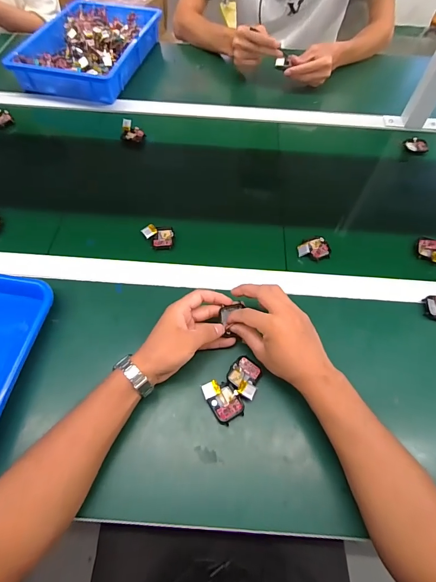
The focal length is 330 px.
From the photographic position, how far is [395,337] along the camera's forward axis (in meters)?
0.47

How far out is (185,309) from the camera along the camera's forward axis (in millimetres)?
406

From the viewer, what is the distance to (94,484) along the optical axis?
1.168 feet

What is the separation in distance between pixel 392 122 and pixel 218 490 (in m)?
0.78

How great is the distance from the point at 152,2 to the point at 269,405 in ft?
7.69

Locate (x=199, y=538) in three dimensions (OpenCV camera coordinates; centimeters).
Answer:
(-3.0, 40.3, 53.3)

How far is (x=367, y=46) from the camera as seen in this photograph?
80.3 cm

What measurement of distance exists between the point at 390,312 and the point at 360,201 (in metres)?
0.55

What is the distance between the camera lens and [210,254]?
626mm

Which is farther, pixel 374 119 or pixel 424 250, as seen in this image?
pixel 374 119

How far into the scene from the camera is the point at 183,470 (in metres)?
0.38

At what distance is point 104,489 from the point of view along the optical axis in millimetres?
358

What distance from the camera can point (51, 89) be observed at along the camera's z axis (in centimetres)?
71.3

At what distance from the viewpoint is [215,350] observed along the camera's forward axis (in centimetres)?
44.8

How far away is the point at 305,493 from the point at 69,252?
467 mm

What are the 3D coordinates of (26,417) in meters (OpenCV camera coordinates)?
(-0.238, 0.157, 0.406)

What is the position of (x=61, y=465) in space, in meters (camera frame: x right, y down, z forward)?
(-0.155, 0.172, 0.323)

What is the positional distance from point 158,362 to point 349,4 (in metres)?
1.09

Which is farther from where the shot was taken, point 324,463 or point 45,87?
point 45,87

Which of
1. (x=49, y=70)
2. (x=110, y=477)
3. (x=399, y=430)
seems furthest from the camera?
(x=49, y=70)

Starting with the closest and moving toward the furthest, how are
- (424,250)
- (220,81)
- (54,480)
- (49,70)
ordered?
(54,480)
(424,250)
(49,70)
(220,81)

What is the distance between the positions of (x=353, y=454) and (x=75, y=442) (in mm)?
290
